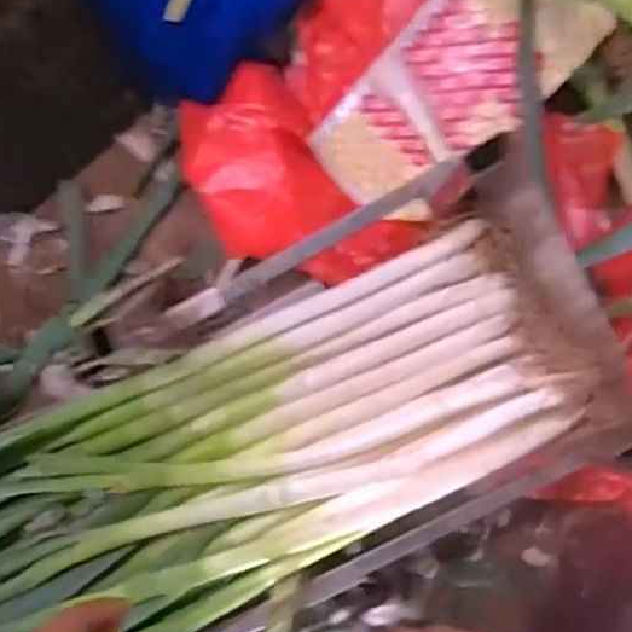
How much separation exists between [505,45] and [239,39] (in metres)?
0.295

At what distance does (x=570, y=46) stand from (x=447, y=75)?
0.125 meters

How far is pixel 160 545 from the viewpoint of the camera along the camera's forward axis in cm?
70.2

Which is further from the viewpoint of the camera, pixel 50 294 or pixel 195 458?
pixel 50 294

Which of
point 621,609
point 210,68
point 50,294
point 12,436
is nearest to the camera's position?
point 12,436

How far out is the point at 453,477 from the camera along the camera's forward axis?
26.62 inches

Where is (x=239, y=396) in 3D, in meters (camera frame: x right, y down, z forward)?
(-0.079, 0.085, 0.720)

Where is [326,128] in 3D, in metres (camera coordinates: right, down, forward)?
(0.009, -0.206, 0.866)

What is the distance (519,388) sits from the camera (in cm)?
66.3

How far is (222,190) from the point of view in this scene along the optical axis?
2.801 ft

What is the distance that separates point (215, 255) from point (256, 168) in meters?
0.132

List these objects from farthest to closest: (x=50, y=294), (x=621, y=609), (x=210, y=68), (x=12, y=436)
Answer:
(x=50, y=294)
(x=210, y=68)
(x=621, y=609)
(x=12, y=436)

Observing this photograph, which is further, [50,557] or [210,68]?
[210,68]

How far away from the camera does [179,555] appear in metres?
0.700

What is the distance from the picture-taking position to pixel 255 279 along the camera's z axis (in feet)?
2.448

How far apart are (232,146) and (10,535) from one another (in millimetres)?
500

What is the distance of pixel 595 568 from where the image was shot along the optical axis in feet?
2.690

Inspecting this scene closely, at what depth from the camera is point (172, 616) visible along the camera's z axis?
65.6 cm

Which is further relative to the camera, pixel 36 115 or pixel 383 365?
pixel 36 115

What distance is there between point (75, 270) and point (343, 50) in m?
0.439

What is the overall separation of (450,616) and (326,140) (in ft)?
2.027

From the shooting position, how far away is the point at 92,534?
69.3 cm

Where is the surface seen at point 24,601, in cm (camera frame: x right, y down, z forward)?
(-30.9, 30.0, 68.7)
